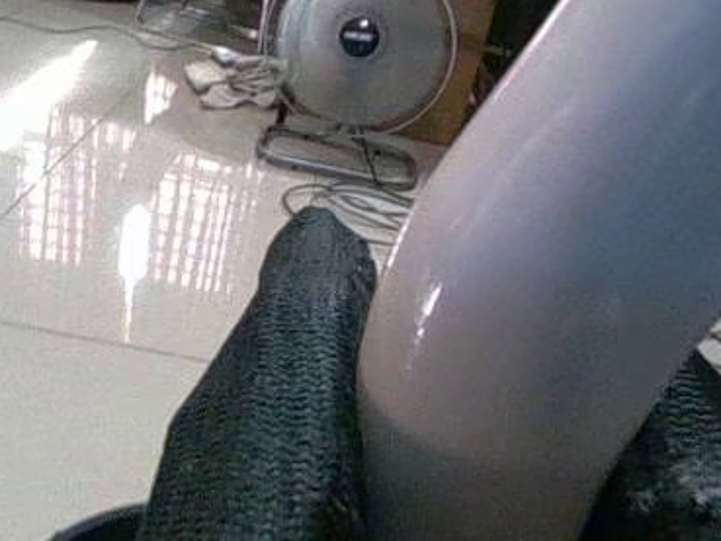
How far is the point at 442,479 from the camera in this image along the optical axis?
2.43 inches

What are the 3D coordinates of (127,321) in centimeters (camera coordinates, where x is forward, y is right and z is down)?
(112.0, -32.5, 7.0)

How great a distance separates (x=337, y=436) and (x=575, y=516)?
20mm

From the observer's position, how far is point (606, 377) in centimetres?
5.7

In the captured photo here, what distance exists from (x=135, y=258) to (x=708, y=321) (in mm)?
1261

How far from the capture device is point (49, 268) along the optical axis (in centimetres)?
119.0

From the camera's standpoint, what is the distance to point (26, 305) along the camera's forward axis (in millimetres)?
1103

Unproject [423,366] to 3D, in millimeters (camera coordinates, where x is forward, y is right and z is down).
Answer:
(60, 5, 7)

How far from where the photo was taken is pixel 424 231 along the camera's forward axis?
0.204 ft

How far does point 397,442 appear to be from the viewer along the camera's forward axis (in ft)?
0.206

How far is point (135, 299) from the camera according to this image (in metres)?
1.169

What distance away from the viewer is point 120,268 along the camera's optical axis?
1.230 m

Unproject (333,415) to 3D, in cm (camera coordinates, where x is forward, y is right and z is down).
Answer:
(6.3, -0.2, 1.1)

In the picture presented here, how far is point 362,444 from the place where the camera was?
64mm

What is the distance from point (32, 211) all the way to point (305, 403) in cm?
137.0

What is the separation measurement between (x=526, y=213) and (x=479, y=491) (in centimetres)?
2.1
